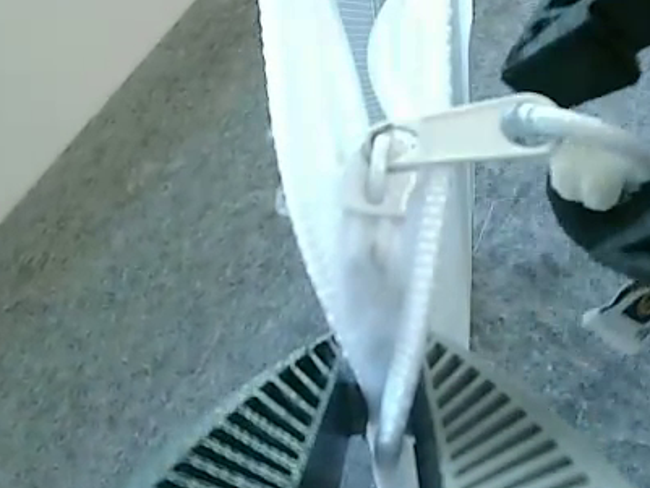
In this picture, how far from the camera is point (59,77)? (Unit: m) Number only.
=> 0.51
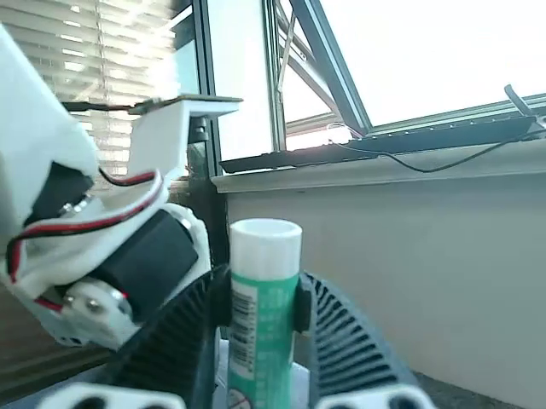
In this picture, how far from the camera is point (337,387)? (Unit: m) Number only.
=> 0.08
